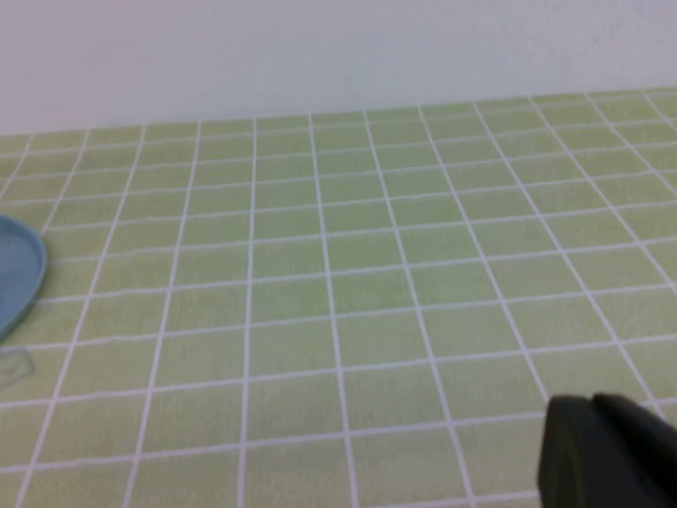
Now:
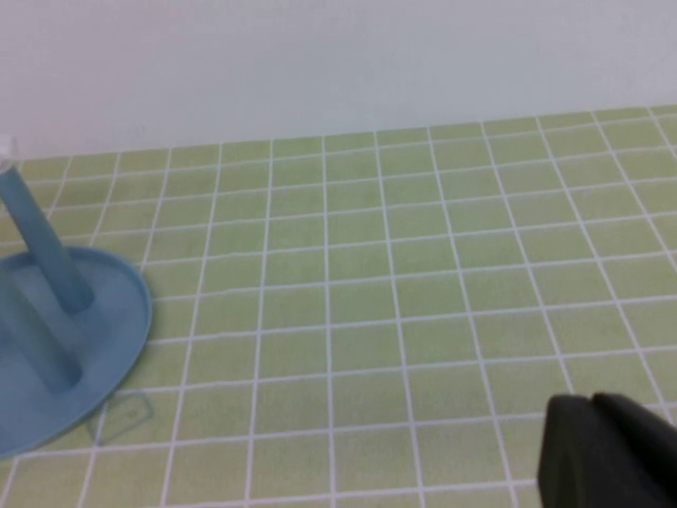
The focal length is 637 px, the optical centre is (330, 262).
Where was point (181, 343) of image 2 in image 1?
[77, 301]
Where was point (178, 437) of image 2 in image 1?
[60, 393]
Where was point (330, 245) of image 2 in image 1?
[257, 209]
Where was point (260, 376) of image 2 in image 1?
[167, 329]
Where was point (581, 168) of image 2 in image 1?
[520, 142]
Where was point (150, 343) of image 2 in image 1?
[41, 302]
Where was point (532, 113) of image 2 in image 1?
[469, 99]
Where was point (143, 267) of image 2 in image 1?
[43, 232]
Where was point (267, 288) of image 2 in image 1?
[183, 247]
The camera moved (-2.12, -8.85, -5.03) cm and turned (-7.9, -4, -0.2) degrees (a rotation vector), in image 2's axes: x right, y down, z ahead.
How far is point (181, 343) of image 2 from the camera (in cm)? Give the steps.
In image 1: (77, 301)
Lens distortion: small
With the camera's turn undone = (77, 301) rotated by (7.9, 4, 0.2) degrees = (127, 212)
Parallax in y = 212 - 343 = -131 px
Pixels from centre = 212 - 262 = -50 px
Depth = (focal length · move down - pixels from centre · move ahead) / parallax = (637 · (-8.85) - (-50) · (-5.03)) / (-131) = (-5637.45 - 251.5) / (-131) = -5888.95 / (-131) = 45.0 cm
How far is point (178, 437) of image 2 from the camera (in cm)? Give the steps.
In image 1: (60, 393)
Lens distortion: small
With the camera's turn undone = (60, 393) rotated by (7.9, 4, 0.2) degrees = (115, 300)
Parallax in y = 300 - 437 = -137 px
Pixels from centre = 300 - 262 = 38 px
Depth = (focal length · move down - pixels from centre · move ahead) / parallax = (637 · (-8.85) - 38 · (-5.03)) / (-137) = (-5637.45 - (-191.14)) / (-137) = -5446.31 / (-137) = 39.8 cm
